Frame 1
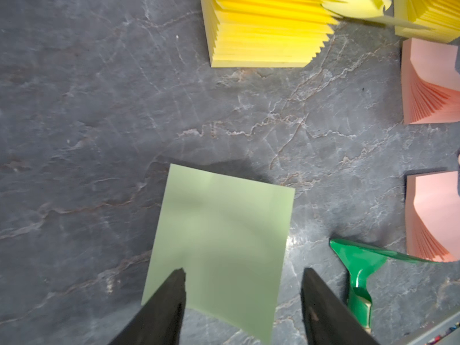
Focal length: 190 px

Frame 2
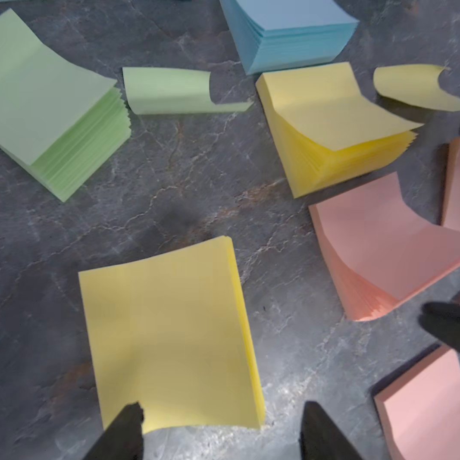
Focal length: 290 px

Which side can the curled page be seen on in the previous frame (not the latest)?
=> right
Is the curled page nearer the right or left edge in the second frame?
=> left
